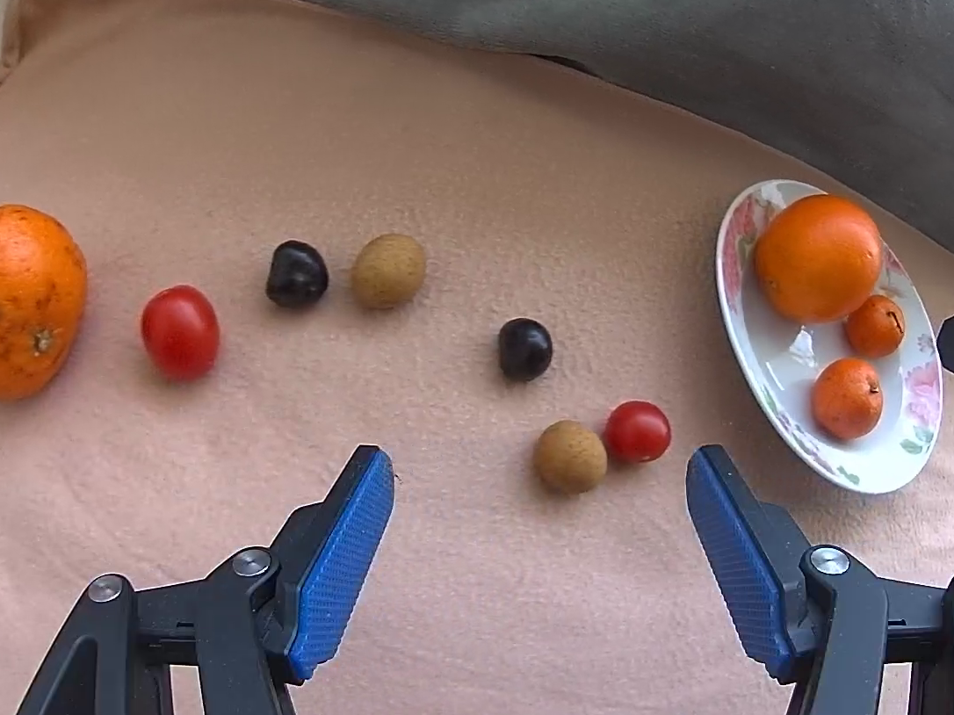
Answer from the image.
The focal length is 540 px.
(1) Calculate the distance from the cherry tomato at (x=637, y=430) to the dark cherry at (x=525, y=350). No need to be exact.
Solution: approximately 0.05 meters
(2) Which of the dark cherry and the peach blanket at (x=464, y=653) is at the front, depth-wise?
Solution: the peach blanket
(3) How wide is the dark cherry where the fingers would close on it? No need to be exact.
Solution: approximately 0.02 meters
(4) How far should the jaws open to grab the brown longan? No need to be exact.
Solution: approximately 0.03 meters
